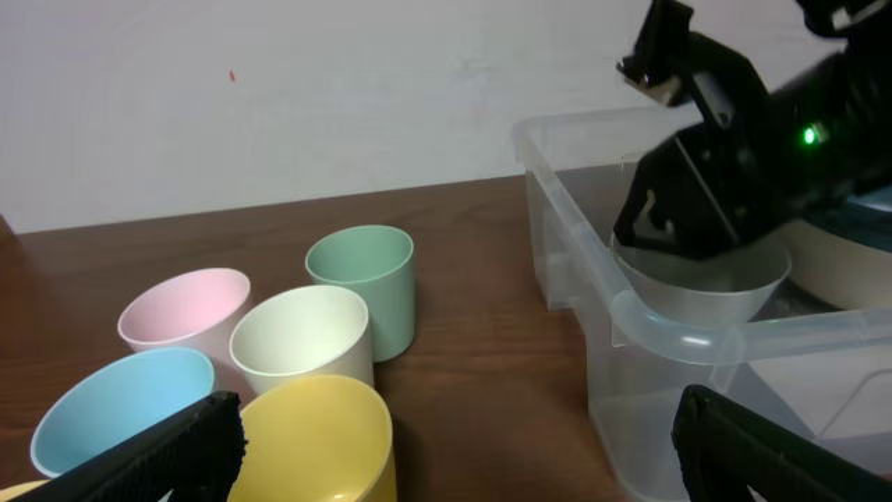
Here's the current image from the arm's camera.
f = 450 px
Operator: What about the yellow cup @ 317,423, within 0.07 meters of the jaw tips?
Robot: no
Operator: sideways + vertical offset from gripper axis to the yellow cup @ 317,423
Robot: 0.066 meters to the left, 0.104 meters down
